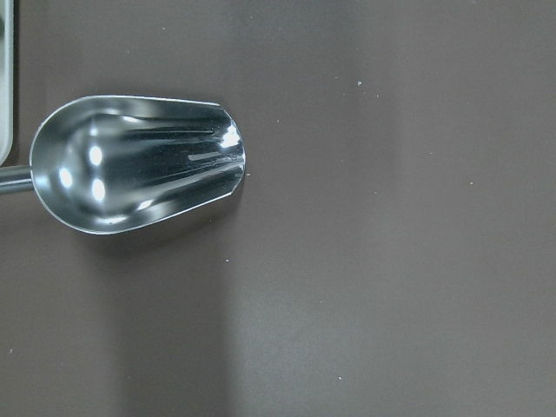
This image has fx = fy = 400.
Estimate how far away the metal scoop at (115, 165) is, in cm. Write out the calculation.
Actual size ~ 15.0 cm
Opposite edges: (30, 165), (244, 165)
Size in pixels = 244 - 30 = 214 px
Depth = focal length * actual size / size in pixels = 400 * 15.0 / 214 = 28.0 cm
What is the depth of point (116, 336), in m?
0.332
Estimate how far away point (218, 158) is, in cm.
31.6
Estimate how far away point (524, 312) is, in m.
0.331
